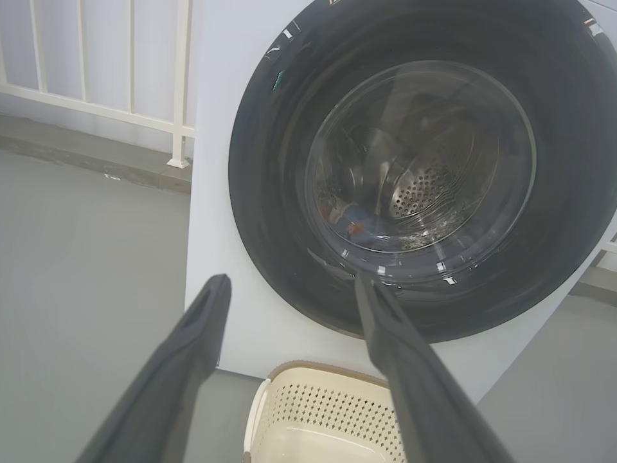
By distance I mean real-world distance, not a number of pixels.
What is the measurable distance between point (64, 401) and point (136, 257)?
0.401 metres

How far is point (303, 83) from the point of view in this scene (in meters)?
0.333

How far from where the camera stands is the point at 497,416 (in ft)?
2.129

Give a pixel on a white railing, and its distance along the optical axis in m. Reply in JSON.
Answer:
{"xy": [83, 106], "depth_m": 1.065}

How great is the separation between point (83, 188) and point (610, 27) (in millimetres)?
1351

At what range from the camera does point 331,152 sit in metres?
0.408

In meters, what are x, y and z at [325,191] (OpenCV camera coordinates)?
(0.024, -0.055, 0.435)

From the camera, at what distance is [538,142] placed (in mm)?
358

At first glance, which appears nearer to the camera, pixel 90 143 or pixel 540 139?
pixel 540 139

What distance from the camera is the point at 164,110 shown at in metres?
1.061

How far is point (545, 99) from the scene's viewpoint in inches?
12.92

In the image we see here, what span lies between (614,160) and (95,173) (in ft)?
4.766

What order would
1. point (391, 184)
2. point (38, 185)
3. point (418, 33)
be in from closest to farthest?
point (418, 33)
point (391, 184)
point (38, 185)

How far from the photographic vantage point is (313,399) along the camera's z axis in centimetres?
52.0

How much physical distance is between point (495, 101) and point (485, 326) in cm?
29.6

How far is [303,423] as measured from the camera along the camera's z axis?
53.2 centimetres

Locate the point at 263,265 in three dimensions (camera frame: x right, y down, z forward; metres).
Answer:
(-0.062, 0.047, 0.432)

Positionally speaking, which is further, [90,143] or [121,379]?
[90,143]
